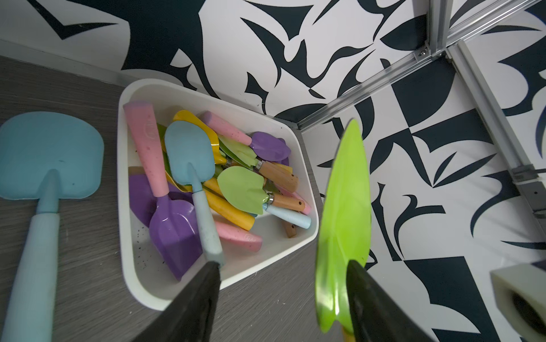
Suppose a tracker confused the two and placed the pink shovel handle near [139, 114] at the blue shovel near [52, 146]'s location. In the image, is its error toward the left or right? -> left
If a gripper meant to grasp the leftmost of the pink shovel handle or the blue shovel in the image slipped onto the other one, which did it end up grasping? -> the pink shovel handle
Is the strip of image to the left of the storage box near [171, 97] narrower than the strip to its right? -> yes
